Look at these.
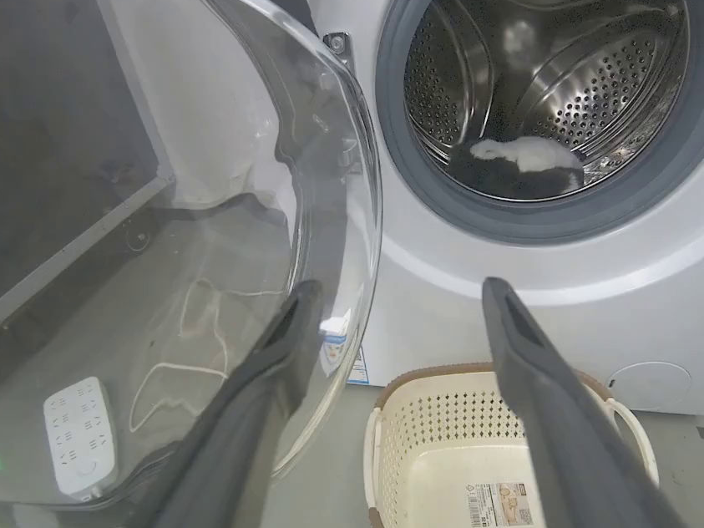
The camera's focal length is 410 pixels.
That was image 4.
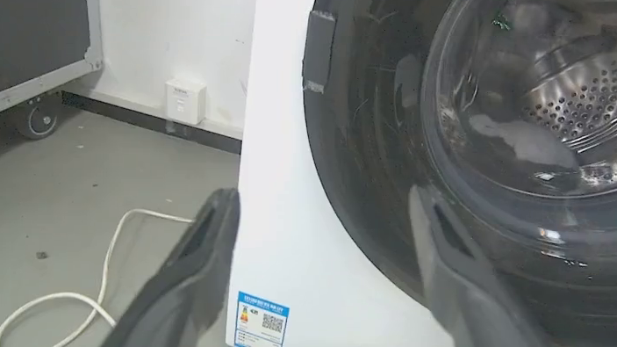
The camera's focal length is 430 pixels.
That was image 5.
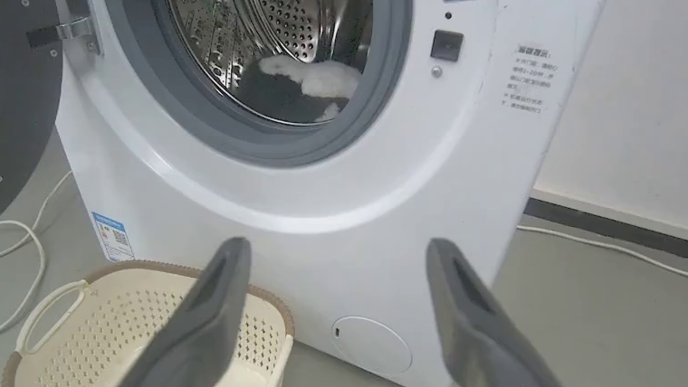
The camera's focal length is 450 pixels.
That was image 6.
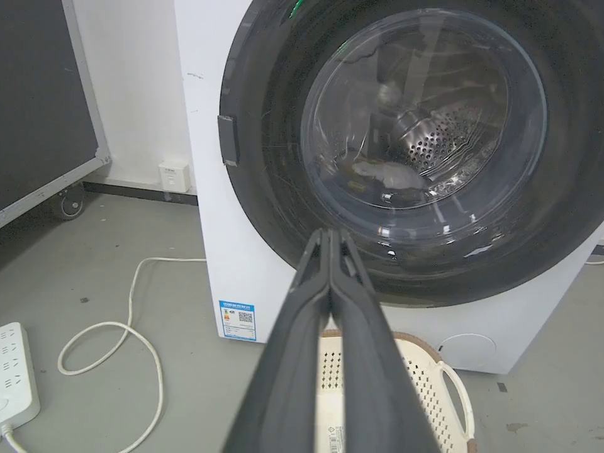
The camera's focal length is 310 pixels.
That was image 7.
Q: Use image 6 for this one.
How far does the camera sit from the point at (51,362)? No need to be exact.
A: 505 mm
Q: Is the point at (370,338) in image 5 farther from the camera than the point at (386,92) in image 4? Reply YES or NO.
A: YES
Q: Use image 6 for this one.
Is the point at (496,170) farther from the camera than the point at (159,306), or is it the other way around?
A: The point at (159,306)
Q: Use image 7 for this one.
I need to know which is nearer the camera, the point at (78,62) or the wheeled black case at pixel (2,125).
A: The wheeled black case at pixel (2,125)
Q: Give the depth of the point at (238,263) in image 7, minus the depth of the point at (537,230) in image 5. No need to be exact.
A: 132 mm
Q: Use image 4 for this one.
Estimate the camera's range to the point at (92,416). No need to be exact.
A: 734 mm
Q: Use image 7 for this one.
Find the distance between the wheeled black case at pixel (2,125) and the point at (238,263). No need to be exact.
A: 717 mm
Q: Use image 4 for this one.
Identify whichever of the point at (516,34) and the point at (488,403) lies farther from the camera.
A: The point at (516,34)
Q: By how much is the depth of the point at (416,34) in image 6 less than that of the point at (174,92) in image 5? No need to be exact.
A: 702 mm
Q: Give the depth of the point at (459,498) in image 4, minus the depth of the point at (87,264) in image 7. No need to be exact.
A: -374 mm
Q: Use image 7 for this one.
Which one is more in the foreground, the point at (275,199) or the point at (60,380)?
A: The point at (275,199)
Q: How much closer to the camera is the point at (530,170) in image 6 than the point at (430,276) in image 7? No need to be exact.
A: 71 mm
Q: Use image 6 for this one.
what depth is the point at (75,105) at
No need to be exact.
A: 566 mm
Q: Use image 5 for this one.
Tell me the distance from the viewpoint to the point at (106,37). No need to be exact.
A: 1081 mm
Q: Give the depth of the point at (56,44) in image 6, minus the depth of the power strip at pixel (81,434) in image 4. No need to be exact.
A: -225 mm
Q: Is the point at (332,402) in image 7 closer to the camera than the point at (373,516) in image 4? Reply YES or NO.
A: NO
